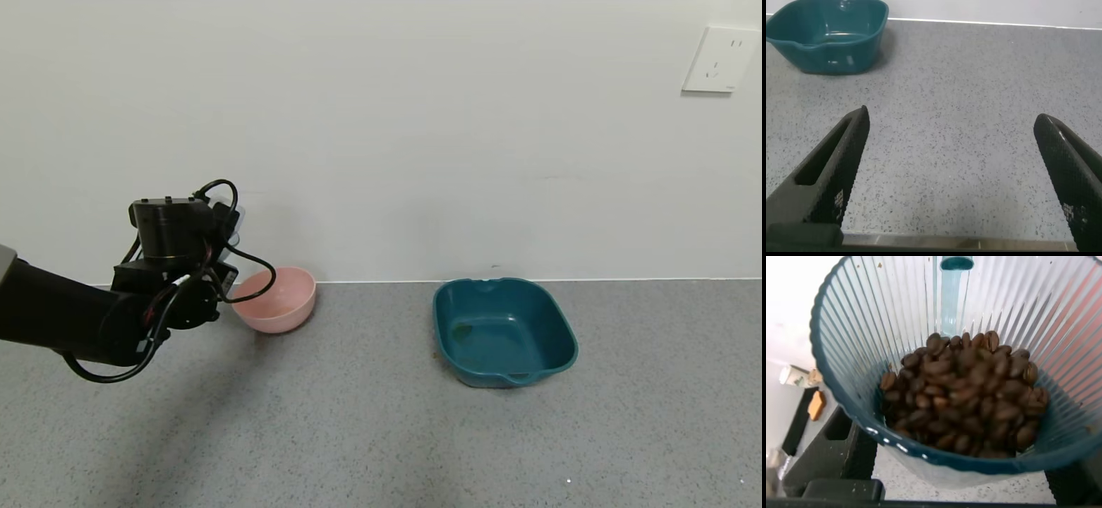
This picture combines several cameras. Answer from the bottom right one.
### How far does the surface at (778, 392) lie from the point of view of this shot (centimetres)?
109.0 cm.

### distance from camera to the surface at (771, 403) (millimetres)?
1061 mm.

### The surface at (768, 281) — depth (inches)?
17.1 in.

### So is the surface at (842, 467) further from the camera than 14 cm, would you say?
No.

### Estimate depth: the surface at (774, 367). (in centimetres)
107.1 cm.

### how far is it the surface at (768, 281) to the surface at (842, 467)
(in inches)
20.4 in.

